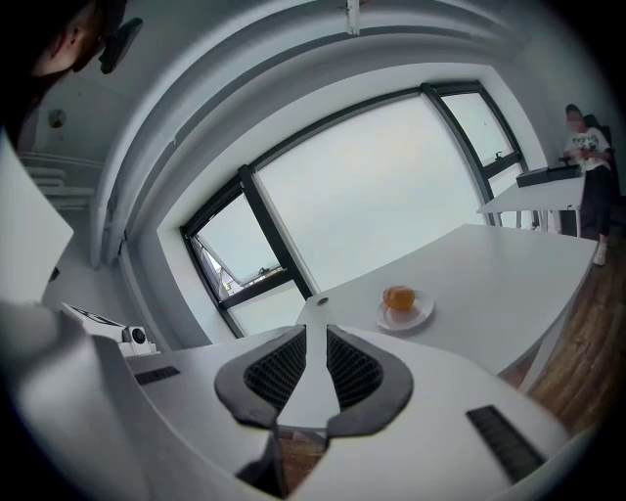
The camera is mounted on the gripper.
The camera is separated from the food seen at column 398, row 297 by 11.9 inches.
The camera is separated from the spot at pixel column 368, row 196 by 37.7 inches.
The camera is separated from the spot at pixel column 383, row 176 by 36.1 inches.
The camera is separated from the spot at pixel column 289, row 148 by 37.8 inches.
The camera is separated from the spot at pixel column 387, row 318 by 12.8 inches.
